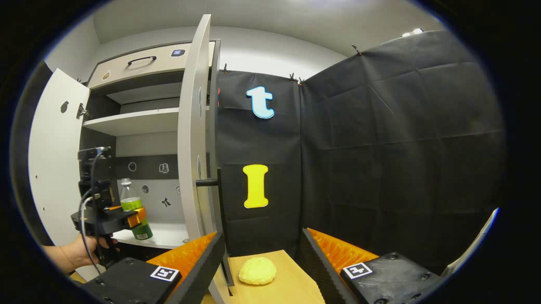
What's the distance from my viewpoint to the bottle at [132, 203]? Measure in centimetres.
About 29.9 cm from the camera.

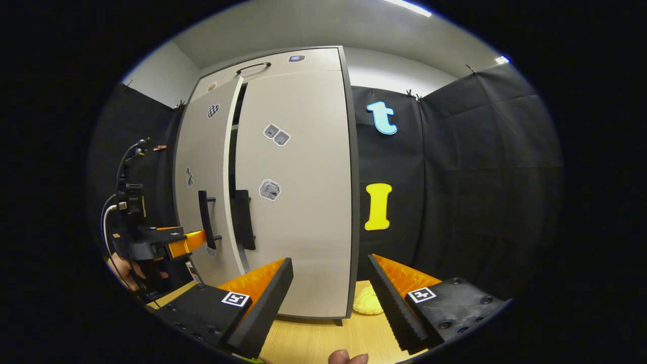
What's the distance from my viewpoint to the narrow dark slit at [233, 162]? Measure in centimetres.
About 33.7 cm from the camera.

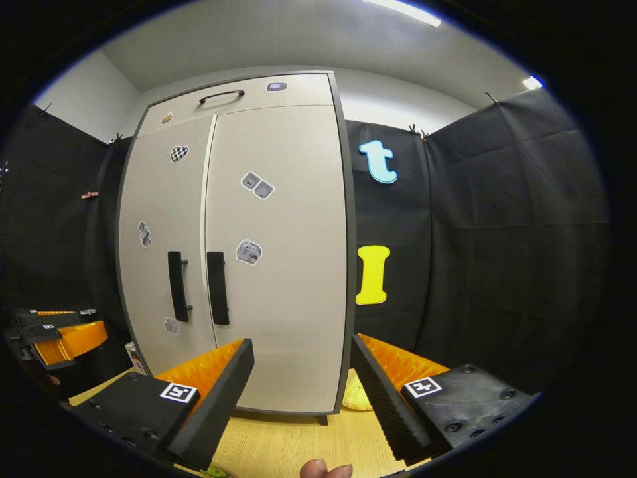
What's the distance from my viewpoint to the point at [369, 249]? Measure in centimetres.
About 107.6 cm from the camera.

